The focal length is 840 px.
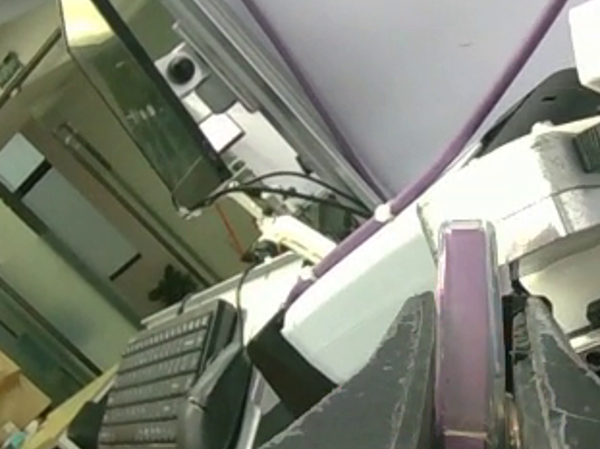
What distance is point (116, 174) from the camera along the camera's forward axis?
5543 mm

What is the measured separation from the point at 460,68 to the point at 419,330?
1.945 ft

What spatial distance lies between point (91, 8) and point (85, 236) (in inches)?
200.52

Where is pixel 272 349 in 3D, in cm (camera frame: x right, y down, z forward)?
(-1.3, 7.2, 49.2)

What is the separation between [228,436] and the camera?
64.0 centimetres

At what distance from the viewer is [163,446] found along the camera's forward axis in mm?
761

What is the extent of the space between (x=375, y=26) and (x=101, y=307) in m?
5.17

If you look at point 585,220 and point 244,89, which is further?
point 244,89

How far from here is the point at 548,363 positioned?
104 millimetres

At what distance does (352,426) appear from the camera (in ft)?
0.29

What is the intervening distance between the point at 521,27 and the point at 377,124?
16.8cm

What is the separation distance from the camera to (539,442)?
0.08 metres

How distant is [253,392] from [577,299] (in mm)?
464

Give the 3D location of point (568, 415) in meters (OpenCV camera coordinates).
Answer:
(0.029, 0.021, 0.087)

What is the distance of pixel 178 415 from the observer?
739mm

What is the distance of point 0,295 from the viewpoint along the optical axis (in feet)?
18.03

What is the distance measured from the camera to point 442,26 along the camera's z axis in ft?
2.20

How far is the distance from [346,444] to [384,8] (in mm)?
639

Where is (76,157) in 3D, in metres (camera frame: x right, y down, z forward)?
(-1.317, -0.414, 5.508)
